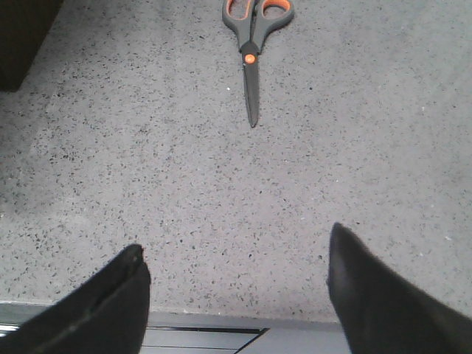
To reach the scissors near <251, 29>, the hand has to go right.
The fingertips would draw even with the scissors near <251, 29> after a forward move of 0.32 meters.
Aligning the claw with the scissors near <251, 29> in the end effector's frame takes 0.01 meters to the right and 0.07 meters up.
